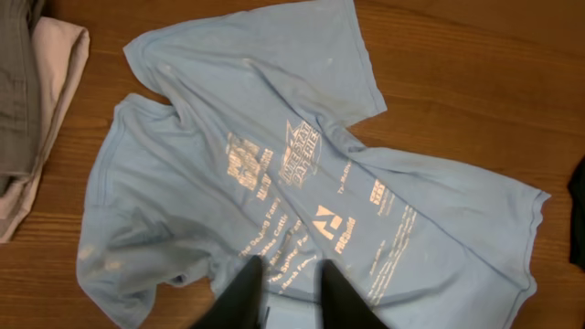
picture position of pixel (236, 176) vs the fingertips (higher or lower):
higher
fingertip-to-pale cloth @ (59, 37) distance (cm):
40.5
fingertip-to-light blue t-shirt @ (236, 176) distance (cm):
32.2
